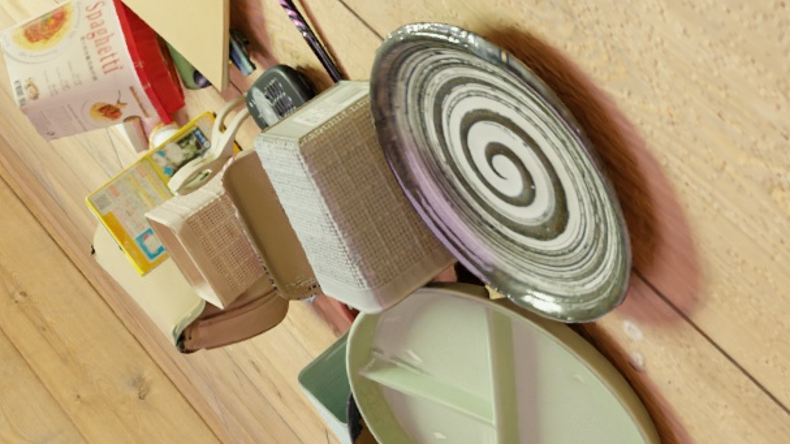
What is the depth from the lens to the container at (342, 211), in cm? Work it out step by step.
Opposite edges: (305, 104), (402, 300)
Real size parallel to the image plane ≈ 13.3 cm
Apparent size = √((402 − 305)² + (300 − 104)²) = 219 px
Focal length ≈ 1190 px
Depth = focal length × real size / apparent size = 1190 × 13.3 / 219 = 72.3 cm
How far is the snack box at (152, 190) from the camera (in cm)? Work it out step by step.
Opposite edges: (92, 213), (215, 114)
Real size parallel to the image plane ≈ 14.3 cm
Apparent size = √((215 − 92)² + (213 − 114)²) = 158 px
Depth = focal length × real size / apparent size = 1190 × 14.3 / 158 = 107.7 cm
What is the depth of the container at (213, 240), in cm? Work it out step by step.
Opposite edges: (177, 195), (235, 304)
Real size parallel to the image plane ≈ 10.6 cm
Apparent size = √((235 − 177)² + (304 − 195)²) = 123 px
Depth = focal length × real size / apparent size = 1190 × 10.6 / 123 = 102.6 cm
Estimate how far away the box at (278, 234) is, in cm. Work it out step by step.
Opposite edges: (235, 156), (306, 300)
Real size parallel to the image plane ≈ 12.7 cm
Apparent size = √((306 − 235)² + (300 − 156)²) = 161 px
Depth = focal length × real size / apparent size = 1190 × 12.7 / 161 = 93.9 cm
